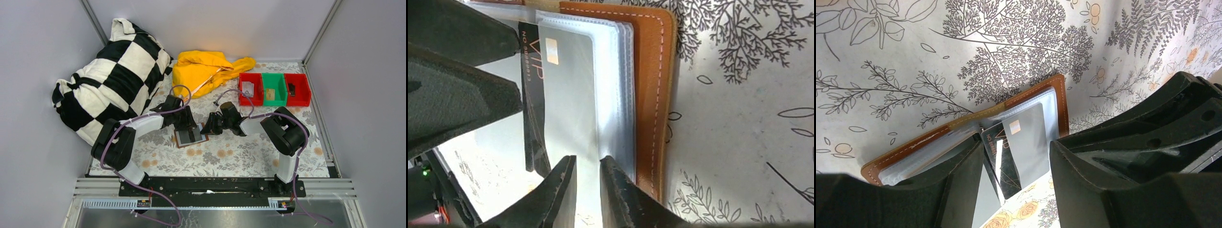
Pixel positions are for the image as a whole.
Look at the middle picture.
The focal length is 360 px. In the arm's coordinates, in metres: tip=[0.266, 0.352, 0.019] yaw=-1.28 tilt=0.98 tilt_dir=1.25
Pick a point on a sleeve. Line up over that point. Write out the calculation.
Sleeve: pixel (611, 82)
Where the gripper would land: (618, 150)
Offset right in the image ≈ 0.010 m
Offset up in the image ≈ 0.036 m
Image right, in the arm's axes = (cos(yaw), sin(yaw)) = (cos(-1.28), sin(-1.28)) = (0.287, -0.958)
Image up, in the arm's axes = (-sin(yaw), cos(yaw)) = (0.958, 0.287)
Move = offset right × image right + offset up × image up = 0.010 × (0.287, -0.958) + 0.036 × (0.958, 0.287) = (0.037, 0.001) m
Goal = tip + move = (0.266, 0.352) + (0.037, 0.001) = (0.303, 0.353) m
Length of the move = √(0.037² + 0.001²) = 0.037 m
Lined up before the move (within 0.02 m)? 0.037 ≥ 0.02, so no
